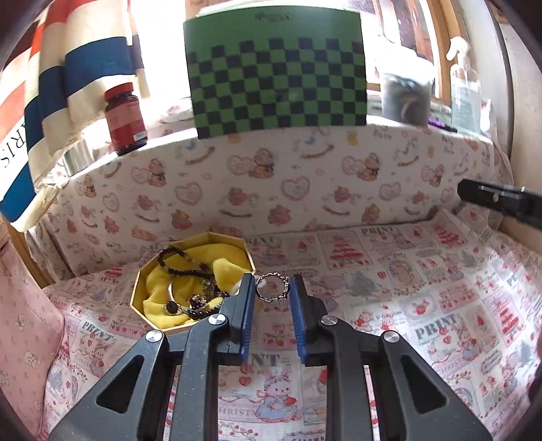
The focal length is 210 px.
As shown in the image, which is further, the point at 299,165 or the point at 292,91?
the point at 299,165

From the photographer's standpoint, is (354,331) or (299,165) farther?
(299,165)

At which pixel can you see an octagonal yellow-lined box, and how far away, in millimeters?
(146, 270), 190 millimeters

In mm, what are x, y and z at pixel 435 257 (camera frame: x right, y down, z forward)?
(211, 40, 200)

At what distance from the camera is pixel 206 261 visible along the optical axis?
0.217 m

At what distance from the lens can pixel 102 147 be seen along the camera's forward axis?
284mm

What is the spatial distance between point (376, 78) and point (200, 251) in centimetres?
44.6

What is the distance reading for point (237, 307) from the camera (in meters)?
0.088

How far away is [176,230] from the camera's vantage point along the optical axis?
0.274m

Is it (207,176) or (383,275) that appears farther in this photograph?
(207,176)

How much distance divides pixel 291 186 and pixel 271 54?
0.153 metres

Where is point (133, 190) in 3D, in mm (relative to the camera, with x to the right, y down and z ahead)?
(-185, -49, 235)

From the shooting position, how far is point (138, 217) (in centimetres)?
26.1

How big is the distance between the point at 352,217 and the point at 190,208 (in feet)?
0.723

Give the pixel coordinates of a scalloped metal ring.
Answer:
[272, 287]

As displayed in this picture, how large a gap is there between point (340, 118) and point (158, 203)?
0.802 ft

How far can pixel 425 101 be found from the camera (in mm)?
193

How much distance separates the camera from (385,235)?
0.259 meters

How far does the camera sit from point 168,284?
185 mm
